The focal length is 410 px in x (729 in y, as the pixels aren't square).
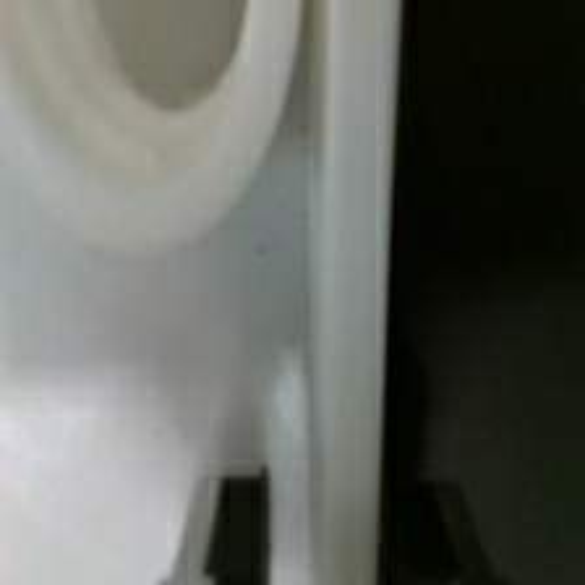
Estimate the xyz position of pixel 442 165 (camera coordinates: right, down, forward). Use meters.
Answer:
(0.028, -0.013, 0.078)

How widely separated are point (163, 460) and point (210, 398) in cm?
1.4

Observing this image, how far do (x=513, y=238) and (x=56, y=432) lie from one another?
96mm

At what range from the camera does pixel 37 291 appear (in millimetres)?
79

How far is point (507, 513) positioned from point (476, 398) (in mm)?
21

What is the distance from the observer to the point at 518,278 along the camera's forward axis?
8.4 centimetres

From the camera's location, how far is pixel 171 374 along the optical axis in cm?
8.5

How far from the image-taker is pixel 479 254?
3.26 inches

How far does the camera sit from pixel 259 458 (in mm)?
89

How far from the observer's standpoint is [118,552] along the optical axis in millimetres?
93

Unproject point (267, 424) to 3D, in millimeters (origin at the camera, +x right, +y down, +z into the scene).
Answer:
(-6, 16, 88)

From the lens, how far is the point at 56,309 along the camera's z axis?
0.080 m

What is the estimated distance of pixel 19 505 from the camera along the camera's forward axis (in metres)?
0.089

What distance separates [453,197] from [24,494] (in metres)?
0.096

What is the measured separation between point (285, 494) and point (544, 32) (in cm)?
7.0

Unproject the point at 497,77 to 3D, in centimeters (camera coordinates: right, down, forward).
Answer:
(3.6, -2.2, 7.5)

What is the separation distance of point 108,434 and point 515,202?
0.087 m

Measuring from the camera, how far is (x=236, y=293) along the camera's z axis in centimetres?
8.2
